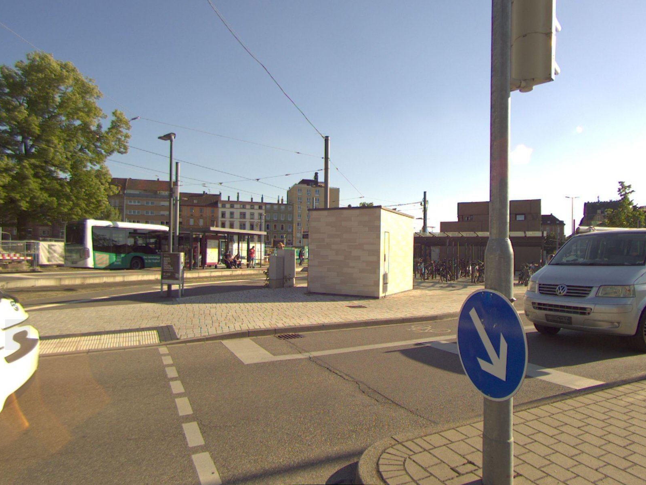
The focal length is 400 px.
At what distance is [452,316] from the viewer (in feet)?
30.0

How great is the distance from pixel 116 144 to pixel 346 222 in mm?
44585

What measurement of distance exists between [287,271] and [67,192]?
34.0 metres

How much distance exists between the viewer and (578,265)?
6.79 m

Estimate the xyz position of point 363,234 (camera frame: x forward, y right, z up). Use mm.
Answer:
(12962, 1331, 259)

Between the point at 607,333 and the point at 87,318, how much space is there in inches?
391

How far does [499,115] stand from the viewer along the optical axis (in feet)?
7.54

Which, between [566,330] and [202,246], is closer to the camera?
[566,330]

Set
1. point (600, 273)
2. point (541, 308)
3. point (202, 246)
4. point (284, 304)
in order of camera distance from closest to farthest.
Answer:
point (600, 273)
point (541, 308)
point (284, 304)
point (202, 246)

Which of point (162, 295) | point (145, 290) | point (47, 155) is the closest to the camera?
point (162, 295)

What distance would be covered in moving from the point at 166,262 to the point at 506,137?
1114 centimetres

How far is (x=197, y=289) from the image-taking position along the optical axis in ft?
42.7

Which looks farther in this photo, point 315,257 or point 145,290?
point 315,257

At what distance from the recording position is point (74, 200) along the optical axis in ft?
131

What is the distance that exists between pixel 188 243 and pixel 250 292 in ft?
54.5

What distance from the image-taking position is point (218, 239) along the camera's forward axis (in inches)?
1323

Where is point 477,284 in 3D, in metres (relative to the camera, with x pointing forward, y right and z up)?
(2.21, 0.87, -0.23)

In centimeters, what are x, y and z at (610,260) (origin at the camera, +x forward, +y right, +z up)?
(657, 488, -30)

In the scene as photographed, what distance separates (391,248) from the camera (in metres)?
13.8

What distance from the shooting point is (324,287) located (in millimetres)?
13593

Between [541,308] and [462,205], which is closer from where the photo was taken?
[541,308]

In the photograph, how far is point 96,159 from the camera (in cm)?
4291

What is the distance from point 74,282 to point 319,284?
38.4 ft
